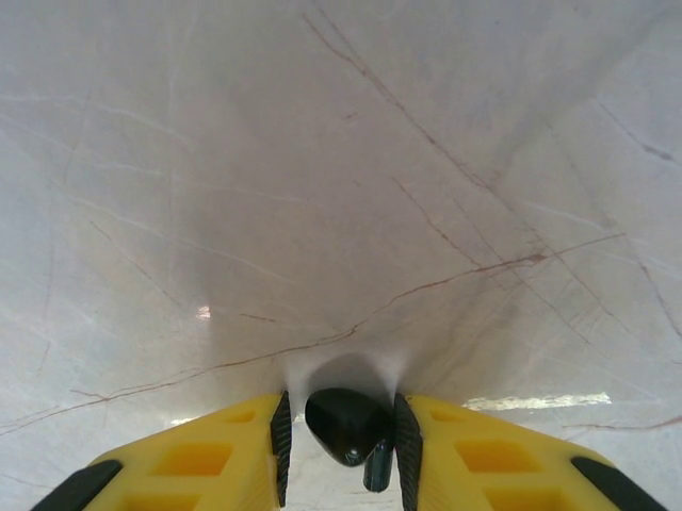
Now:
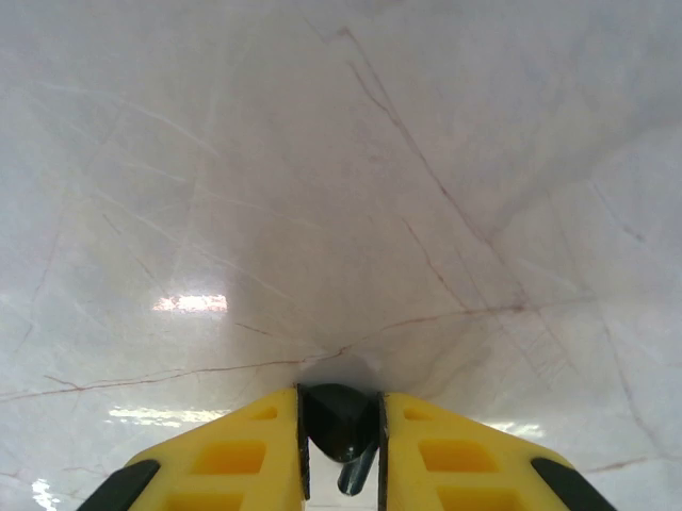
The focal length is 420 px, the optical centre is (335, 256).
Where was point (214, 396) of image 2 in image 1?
[235, 391]
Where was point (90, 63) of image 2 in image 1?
[44, 67]
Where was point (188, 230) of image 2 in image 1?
[174, 225]
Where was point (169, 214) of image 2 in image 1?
[153, 211]
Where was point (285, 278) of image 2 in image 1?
[280, 260]
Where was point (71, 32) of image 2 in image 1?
[19, 38]
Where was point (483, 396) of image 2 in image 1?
[514, 359]
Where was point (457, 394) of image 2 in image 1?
[486, 360]
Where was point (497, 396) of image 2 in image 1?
[530, 357]
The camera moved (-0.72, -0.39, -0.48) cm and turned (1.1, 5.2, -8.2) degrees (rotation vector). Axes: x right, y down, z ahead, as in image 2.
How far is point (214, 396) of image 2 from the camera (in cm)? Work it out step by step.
Match in image 1: (235, 391)
Lens distortion: small
With the camera's turn undone = (235, 391) rotated by (-1.1, -5.2, 8.2) degrees = (173, 385)
Shift in x = 173 - 214 = -41 px
Pixels from centre = 173 - 335 = -162 px
Depth = (focal length × move right - pixels from centre × move ahead) / shift = (420 × (-0.72) - (-162) × (-0.48)) / (-41) = (-302.4 - 77.76) / (-41) = -380.16 / (-41) = 9.3 cm
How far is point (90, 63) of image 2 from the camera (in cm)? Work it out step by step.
Match in image 1: (44, 67)
Lens distortion: small
With the camera's turn undone = (44, 67) rotated by (-1.1, -5.2, 8.2) degrees = (19, 20)
Shift in x = 19 - 90 = -71 px
Pixels from centre = 19 - 335 = -316 px
Depth = (focal length × move right - pixels from centre × move ahead) / shift = (420 × (-0.72) - (-316) × (-0.48)) / (-71) = (-302.4 - 151.68) / (-71) = -454.08 / (-71) = 6.4 cm
